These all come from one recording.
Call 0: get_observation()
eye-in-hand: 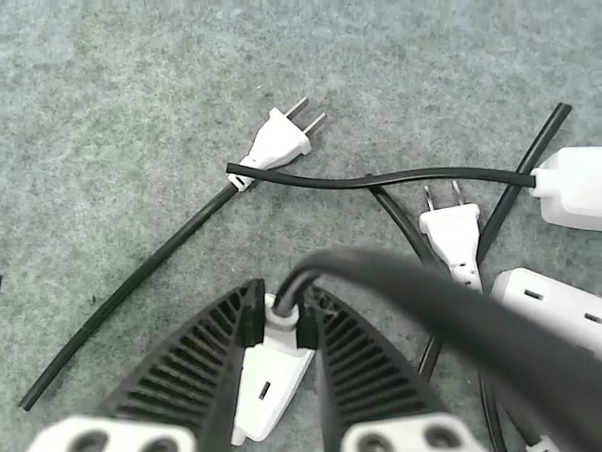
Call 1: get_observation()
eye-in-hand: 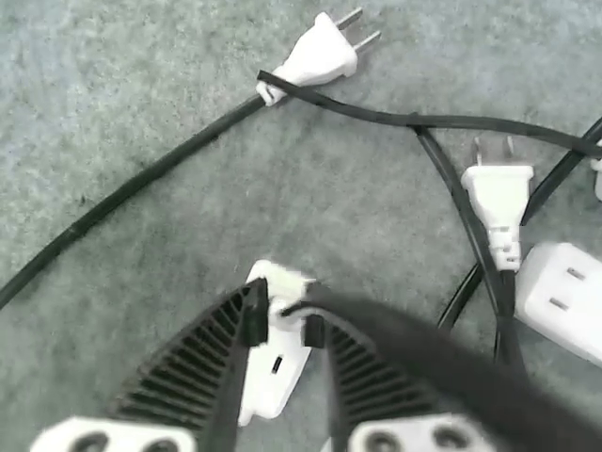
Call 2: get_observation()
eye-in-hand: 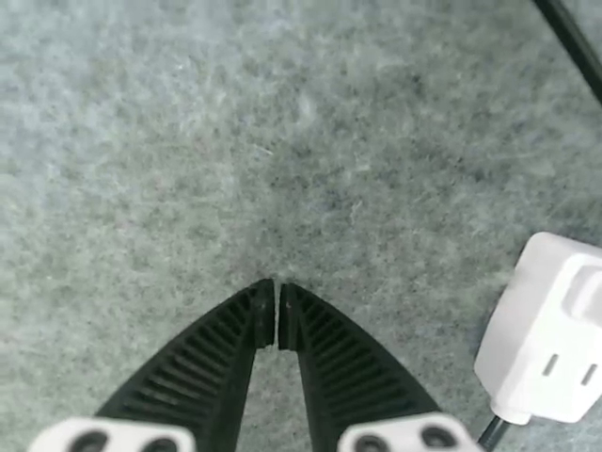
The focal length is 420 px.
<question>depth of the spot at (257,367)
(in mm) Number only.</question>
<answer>133</answer>
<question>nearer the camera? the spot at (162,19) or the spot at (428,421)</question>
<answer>spot at (428,421)</answer>
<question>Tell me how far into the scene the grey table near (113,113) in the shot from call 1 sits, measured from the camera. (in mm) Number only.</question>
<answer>171</answer>
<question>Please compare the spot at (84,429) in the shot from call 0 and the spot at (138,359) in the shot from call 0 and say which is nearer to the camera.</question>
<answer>spot at (84,429) in the shot from call 0</answer>
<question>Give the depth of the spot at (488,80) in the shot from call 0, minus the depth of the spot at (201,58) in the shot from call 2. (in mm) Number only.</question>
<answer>98</answer>
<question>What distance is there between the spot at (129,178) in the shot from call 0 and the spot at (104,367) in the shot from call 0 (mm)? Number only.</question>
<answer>87</answer>
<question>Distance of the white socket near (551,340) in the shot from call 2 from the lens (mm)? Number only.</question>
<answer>113</answer>
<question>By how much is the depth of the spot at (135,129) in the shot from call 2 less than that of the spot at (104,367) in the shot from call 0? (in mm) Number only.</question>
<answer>72</answer>
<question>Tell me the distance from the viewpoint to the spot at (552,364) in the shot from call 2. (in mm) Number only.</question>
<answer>115</answer>
